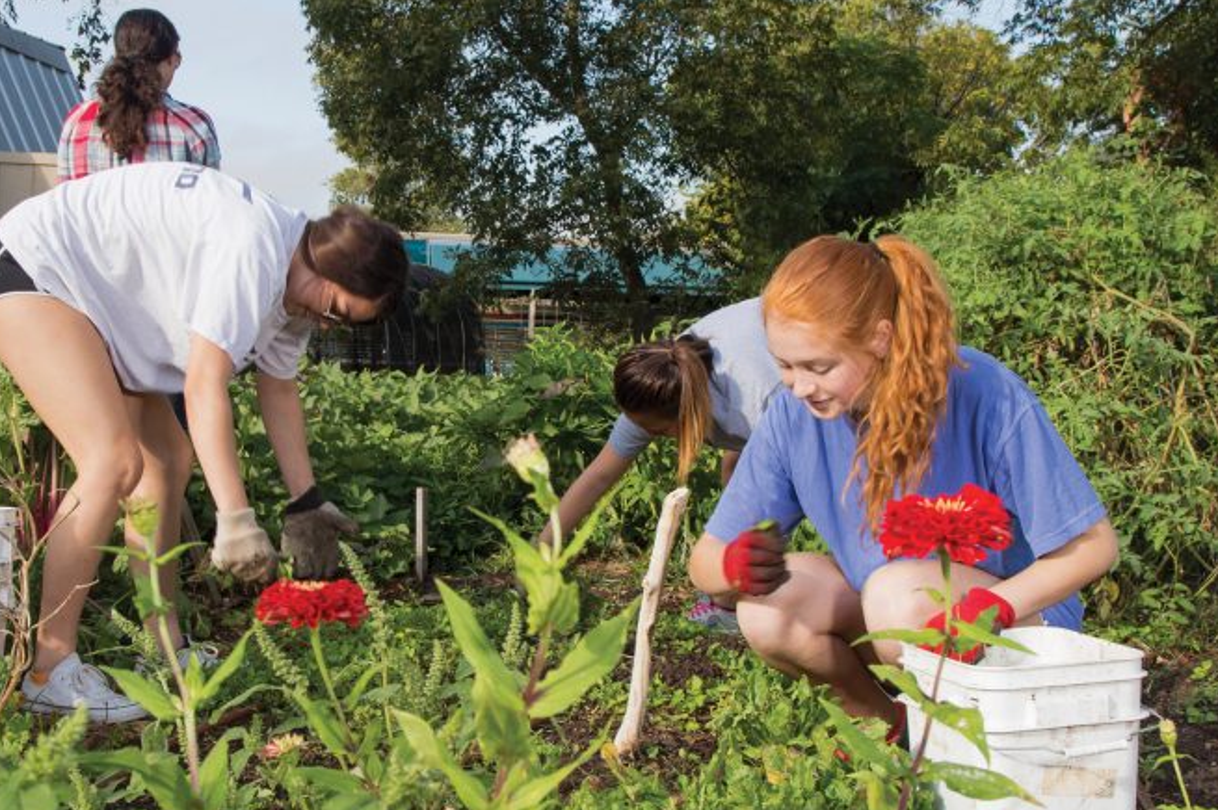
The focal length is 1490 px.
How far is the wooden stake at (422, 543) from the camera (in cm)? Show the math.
Opposite edges: (420, 485), (422, 588)
True size ≈ 28.1 cm
Apparent size = √((422 - 420)² + (588 - 485)²) = 103 px
Distance = focal length × true size / apparent size = 1490 × 28.1 / 103 = 406.5 cm
